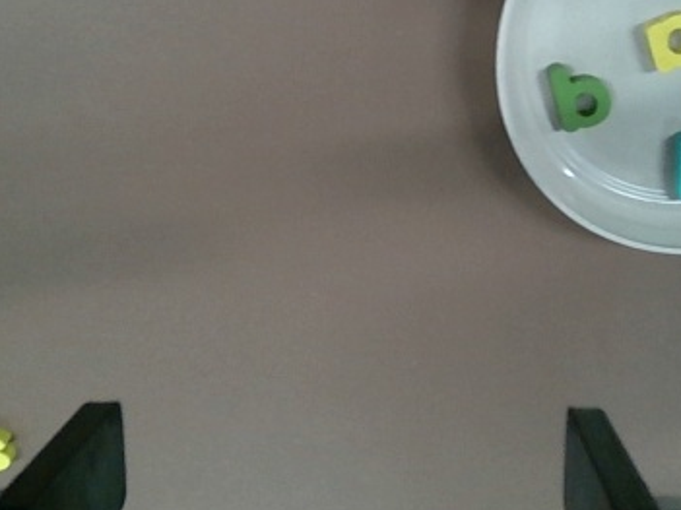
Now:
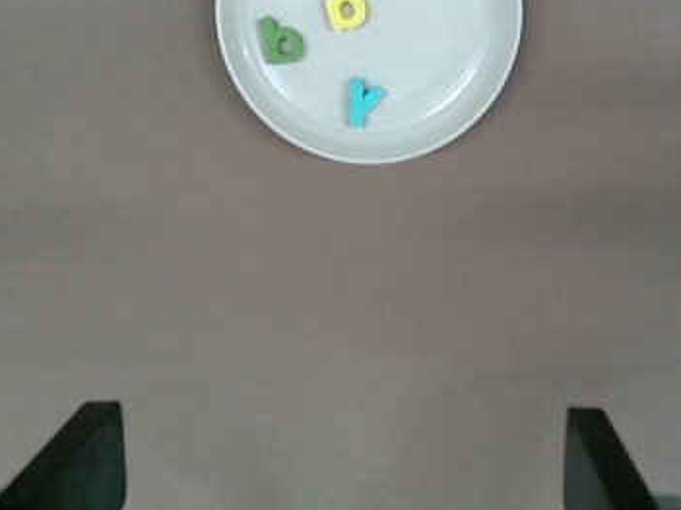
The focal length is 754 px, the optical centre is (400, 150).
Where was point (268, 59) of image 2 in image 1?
[558, 122]
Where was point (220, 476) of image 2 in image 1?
out of view
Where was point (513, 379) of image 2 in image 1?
out of view
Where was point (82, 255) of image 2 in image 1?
[297, 396]
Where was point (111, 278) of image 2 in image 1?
[337, 421]
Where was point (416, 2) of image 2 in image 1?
out of view
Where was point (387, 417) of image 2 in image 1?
out of view
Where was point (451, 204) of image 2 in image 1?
out of view
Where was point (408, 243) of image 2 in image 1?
out of view
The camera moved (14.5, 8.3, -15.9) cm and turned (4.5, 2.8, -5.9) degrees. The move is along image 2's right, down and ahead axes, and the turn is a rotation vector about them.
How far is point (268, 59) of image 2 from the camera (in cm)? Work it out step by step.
In image 1: (558, 122)
Lens distortion: small
With the camera's turn undone = (558, 122) rotated by (-4.5, -2.8, 5.9) degrees = (519, 196)
Parallax in x = 519 − 268 = 251 px
Pixels from centre = 519 − 400 = 119 px
Depth = (focal length × move right − pixels from centre × move ahead) ÷ parallax = (754 × 14.5 − 119 × (-15.9)) ÷ 251 = (10933 − (-1892.1)) ÷ 251 = 12825.1 ÷ 251 = 51.1 cm
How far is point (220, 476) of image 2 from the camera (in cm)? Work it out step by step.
In image 1: out of view, so can't triangulate
Depth ≈ 62.4 cm
